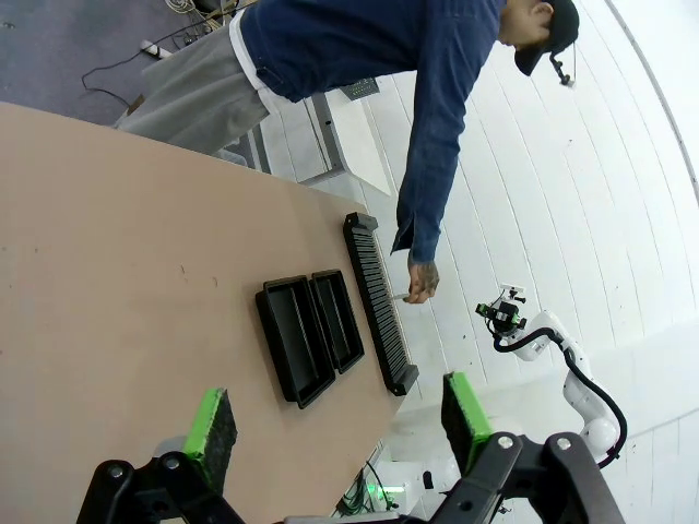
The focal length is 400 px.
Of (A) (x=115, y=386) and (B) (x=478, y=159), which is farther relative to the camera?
(B) (x=478, y=159)

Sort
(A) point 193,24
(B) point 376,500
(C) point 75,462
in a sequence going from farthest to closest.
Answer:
(A) point 193,24 → (B) point 376,500 → (C) point 75,462

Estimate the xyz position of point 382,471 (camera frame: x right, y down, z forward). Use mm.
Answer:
(105, 602, 1057)

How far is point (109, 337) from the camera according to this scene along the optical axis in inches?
12.50

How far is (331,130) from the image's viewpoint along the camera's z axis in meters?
1.237

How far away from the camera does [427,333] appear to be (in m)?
2.097

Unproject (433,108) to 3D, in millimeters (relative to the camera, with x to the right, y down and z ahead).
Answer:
(165, -303, 706)

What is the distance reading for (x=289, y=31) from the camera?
717 millimetres

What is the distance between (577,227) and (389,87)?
128.7 centimetres

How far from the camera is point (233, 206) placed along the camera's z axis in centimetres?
56.9

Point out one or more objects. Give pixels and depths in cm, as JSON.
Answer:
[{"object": "table", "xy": [99, 251], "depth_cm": 33.1}]

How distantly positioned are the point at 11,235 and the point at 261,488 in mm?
402

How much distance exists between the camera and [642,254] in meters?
1.622

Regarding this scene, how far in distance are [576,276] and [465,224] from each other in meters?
0.642

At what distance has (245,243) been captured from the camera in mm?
577

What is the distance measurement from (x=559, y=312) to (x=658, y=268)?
0.604m

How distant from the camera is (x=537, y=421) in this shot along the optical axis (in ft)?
6.151
